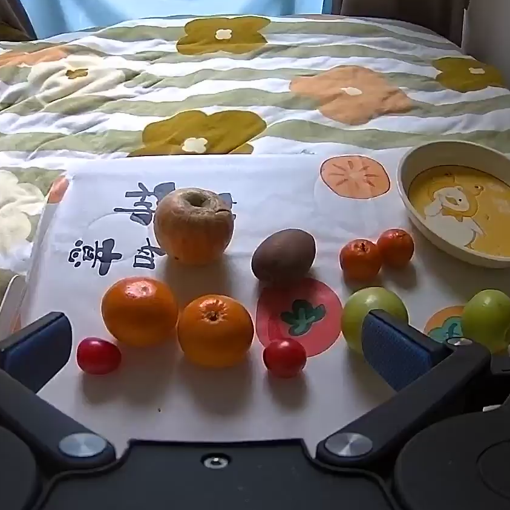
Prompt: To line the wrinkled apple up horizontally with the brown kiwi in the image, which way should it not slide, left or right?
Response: left

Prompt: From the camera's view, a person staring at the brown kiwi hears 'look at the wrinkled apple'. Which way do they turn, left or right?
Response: left

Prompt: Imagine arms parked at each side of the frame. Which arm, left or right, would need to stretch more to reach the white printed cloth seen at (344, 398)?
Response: left

